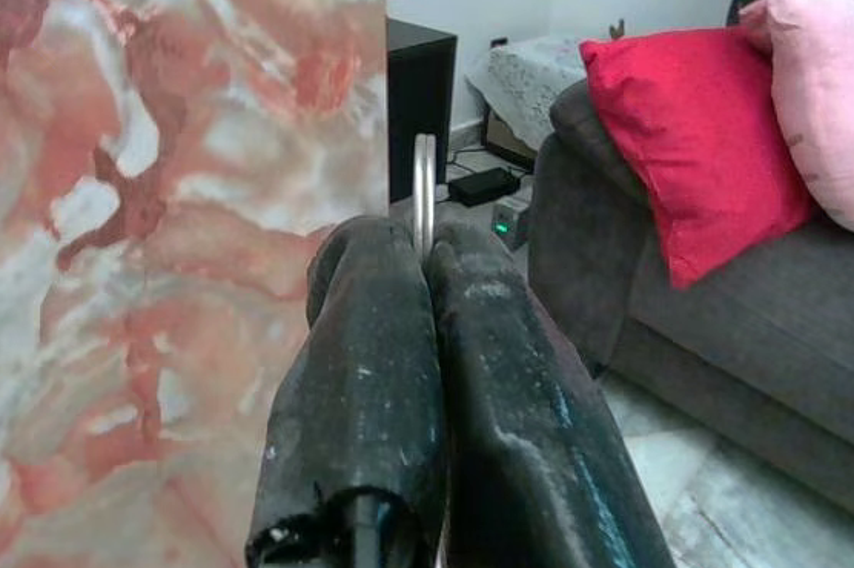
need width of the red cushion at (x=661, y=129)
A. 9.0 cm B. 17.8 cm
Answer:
B
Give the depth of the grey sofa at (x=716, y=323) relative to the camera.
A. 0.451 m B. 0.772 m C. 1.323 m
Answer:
B
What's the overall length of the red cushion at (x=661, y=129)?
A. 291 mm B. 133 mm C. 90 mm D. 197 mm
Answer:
A
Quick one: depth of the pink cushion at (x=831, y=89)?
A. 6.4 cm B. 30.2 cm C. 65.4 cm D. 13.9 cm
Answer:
C
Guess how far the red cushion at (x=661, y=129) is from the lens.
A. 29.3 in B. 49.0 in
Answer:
A
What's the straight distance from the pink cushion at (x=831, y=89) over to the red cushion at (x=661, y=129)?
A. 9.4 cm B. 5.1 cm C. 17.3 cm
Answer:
C
